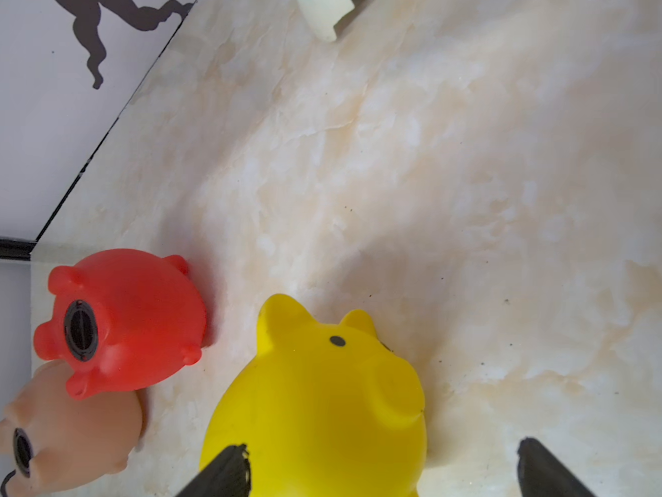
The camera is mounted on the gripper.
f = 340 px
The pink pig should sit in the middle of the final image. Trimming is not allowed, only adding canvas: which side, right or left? Left.
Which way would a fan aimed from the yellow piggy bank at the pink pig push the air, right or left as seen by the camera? Left.
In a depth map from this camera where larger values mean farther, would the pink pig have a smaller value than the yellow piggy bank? No.
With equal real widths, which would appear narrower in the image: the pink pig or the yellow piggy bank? The pink pig.
